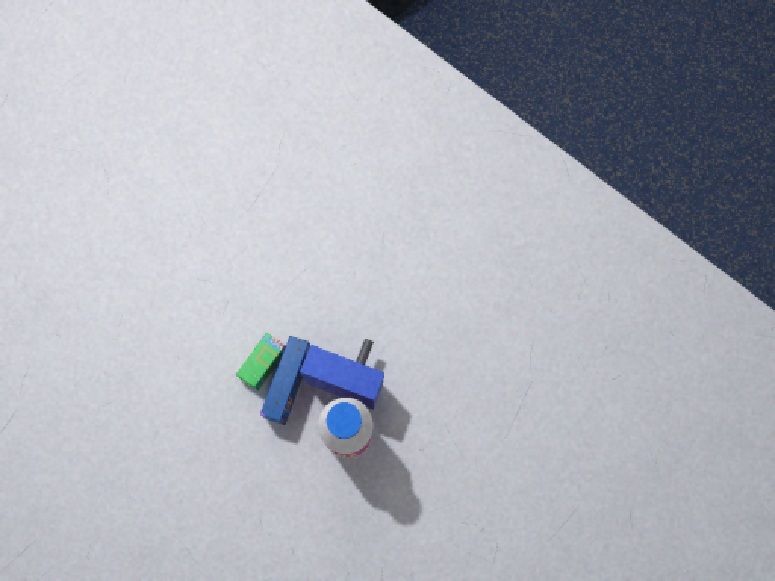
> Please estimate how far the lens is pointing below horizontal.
72°
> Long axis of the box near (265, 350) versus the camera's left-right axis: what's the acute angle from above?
57°
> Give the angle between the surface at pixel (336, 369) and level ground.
0°
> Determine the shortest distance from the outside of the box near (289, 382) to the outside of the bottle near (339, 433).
4 cm
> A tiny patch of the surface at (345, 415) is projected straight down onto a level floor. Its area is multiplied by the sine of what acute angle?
90°
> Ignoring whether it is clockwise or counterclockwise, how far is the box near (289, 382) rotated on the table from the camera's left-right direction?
72°
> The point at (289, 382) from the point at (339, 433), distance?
13 cm
